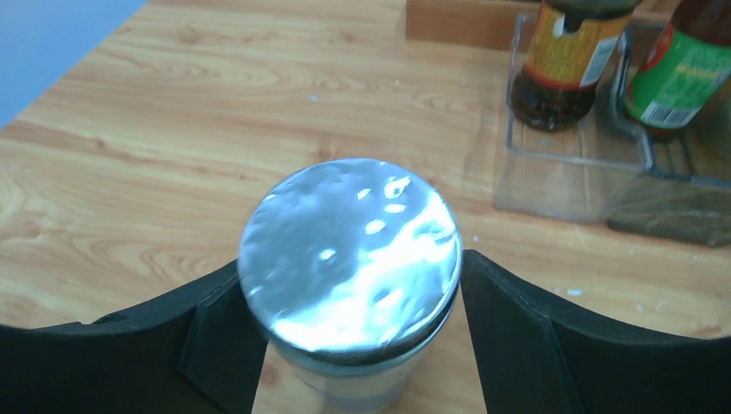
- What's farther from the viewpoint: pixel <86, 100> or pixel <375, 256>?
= pixel <86, 100>
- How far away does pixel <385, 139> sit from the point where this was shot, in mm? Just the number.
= 323
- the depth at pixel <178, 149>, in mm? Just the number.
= 329
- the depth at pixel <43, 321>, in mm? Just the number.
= 245
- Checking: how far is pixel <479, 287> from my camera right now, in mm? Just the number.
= 125
